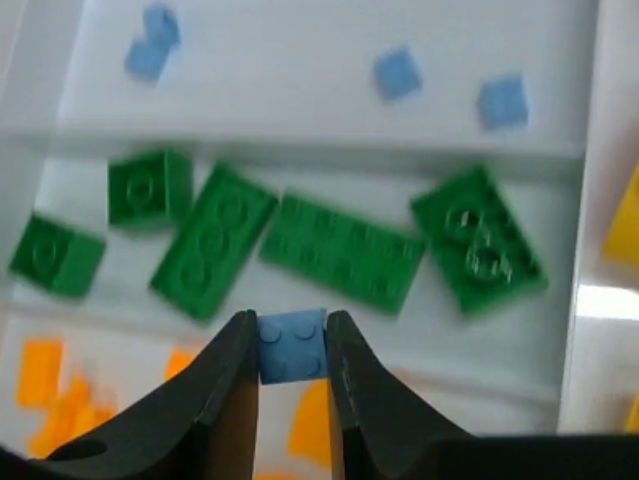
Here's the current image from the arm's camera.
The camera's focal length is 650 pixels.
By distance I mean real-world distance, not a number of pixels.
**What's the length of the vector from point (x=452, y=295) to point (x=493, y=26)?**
113 millimetres

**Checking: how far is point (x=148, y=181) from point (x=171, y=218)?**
22 millimetres

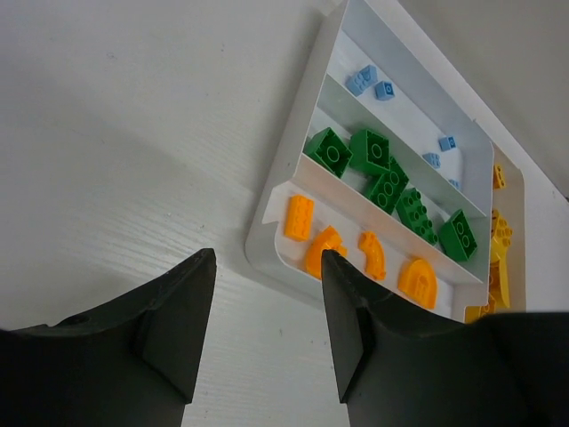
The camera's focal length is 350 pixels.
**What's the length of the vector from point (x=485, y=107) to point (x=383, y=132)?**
336 millimetres

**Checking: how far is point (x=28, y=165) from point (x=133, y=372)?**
156 millimetres

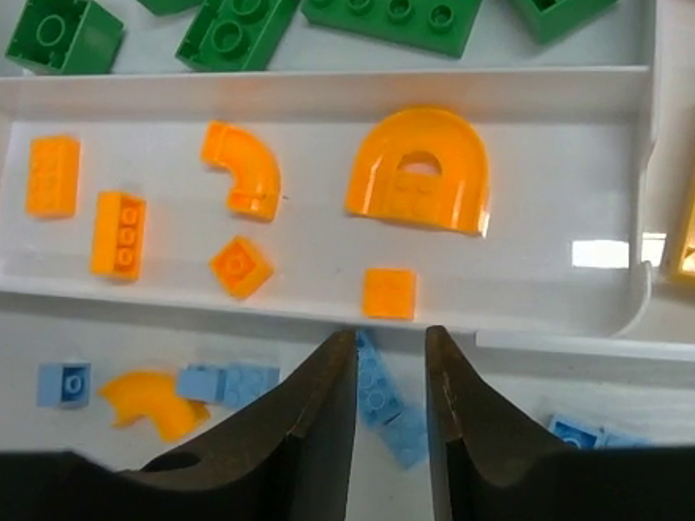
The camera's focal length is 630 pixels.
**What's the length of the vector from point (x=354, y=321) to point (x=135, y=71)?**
145 millimetres

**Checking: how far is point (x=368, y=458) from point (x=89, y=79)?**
169 millimetres

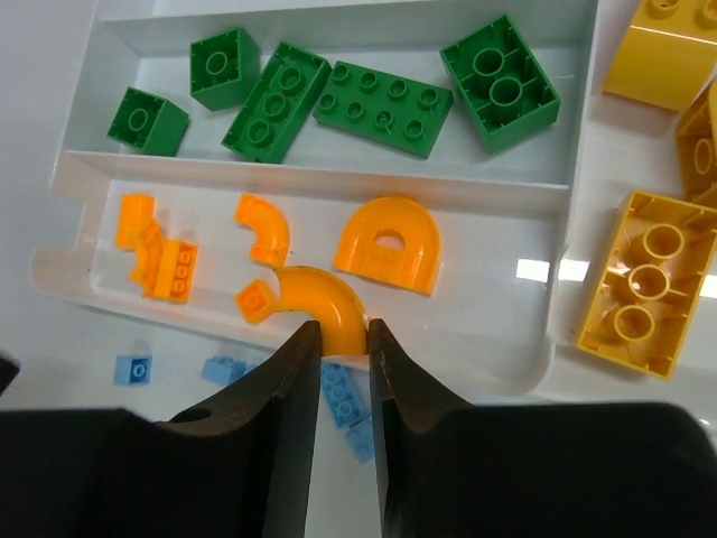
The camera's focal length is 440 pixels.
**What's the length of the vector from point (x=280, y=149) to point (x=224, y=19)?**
75 millimetres

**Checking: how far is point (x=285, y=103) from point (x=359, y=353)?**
144 millimetres

